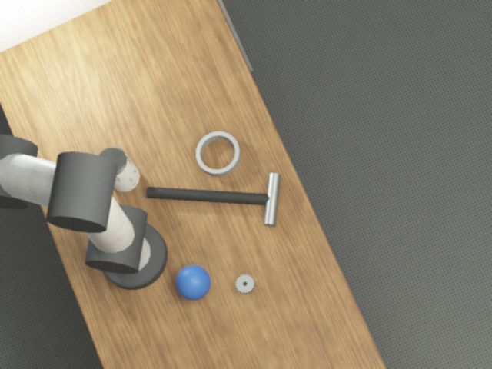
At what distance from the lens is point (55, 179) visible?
2.55 m

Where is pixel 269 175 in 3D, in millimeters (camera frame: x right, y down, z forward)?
(49, -19, 3026)

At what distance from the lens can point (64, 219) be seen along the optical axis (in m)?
2.53

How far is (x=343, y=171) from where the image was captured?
375.5cm

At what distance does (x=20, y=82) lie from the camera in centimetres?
320.7

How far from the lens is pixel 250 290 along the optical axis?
2.97m

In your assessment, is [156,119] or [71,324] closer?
[156,119]

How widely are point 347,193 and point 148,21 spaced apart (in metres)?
0.82

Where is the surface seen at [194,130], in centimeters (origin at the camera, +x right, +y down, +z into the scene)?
(-11.0, -11.7, 310.5)

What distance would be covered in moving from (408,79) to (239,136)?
85.7cm

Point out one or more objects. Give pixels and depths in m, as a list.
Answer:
- gear (247,287): 2.970 m

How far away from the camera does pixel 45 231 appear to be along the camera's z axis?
3845 millimetres

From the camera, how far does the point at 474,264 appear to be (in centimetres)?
362.7

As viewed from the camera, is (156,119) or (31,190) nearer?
(31,190)

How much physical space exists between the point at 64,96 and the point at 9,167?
508mm

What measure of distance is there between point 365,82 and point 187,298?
3.562ft

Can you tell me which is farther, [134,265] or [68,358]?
[68,358]

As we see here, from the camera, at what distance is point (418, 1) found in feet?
12.65
